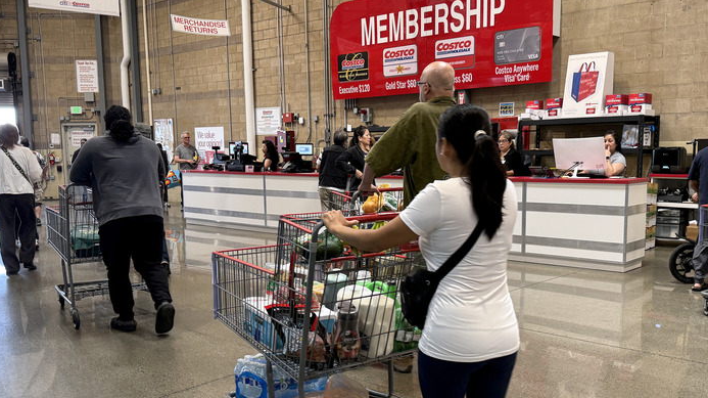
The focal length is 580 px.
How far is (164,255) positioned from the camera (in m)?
6.10

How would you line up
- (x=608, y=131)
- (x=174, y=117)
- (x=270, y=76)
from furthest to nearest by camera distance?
(x=174, y=117) > (x=270, y=76) > (x=608, y=131)

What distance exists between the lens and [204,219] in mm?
10445

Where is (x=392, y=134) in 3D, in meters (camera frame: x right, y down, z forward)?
(0.21, -0.34, 3.11)

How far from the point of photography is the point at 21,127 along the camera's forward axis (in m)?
15.7

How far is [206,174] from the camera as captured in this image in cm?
1026

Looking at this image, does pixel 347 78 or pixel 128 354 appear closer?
pixel 128 354

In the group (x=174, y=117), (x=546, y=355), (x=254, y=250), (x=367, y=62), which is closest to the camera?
(x=254, y=250)

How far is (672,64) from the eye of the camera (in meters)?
7.79

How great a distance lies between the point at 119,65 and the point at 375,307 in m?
15.8

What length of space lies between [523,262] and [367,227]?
416cm

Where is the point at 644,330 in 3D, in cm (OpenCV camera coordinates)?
(212, 96, 425)

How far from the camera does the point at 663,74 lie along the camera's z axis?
7865mm

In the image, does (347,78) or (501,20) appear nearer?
(501,20)

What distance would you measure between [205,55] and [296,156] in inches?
240

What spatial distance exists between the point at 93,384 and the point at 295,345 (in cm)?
180

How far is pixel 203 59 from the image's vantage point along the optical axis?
46.4 ft

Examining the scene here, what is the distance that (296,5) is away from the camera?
1195 cm

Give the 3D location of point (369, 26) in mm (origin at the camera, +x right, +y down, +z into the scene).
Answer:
(275, -3104, 10515)

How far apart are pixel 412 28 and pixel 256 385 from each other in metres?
8.25

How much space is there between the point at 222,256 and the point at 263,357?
1.73ft

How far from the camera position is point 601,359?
12.1 ft

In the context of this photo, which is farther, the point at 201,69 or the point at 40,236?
the point at 201,69
